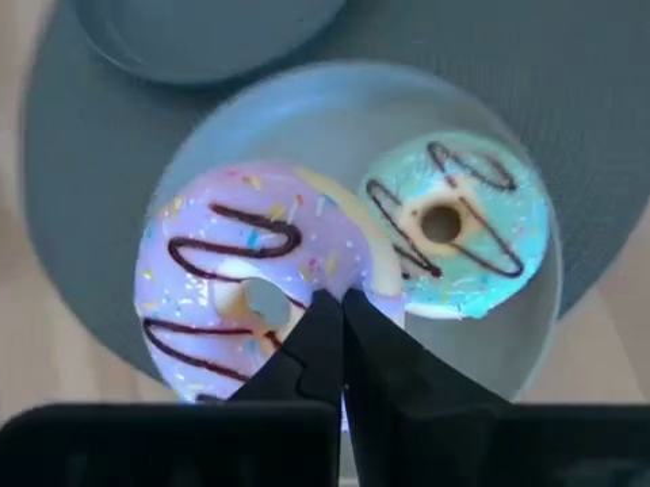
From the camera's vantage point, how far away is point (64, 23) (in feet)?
0.934

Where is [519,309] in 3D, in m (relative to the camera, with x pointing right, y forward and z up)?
(0.083, 0.192, -0.028)

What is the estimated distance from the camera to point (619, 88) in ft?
0.731

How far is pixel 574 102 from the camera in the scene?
0.225m

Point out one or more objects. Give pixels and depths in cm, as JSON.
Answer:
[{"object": "pink donut", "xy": [230, 283], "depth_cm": 12.4}, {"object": "green donut", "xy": [454, 222], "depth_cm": 19.8}]

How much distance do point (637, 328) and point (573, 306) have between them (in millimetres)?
28

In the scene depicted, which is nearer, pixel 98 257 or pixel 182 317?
pixel 182 317

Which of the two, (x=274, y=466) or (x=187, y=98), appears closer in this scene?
(x=274, y=466)

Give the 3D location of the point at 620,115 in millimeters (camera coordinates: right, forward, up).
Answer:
(144, 220, 63)

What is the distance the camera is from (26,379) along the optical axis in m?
0.242

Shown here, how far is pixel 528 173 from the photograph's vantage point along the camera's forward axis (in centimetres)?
18.4

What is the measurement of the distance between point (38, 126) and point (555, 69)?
30.5cm

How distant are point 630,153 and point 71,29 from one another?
0.338m

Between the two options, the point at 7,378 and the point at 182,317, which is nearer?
the point at 182,317

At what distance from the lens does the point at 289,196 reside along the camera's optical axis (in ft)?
0.400

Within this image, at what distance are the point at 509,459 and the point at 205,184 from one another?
10.8 cm

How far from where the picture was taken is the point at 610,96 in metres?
0.223

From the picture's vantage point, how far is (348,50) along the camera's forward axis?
0.248 metres
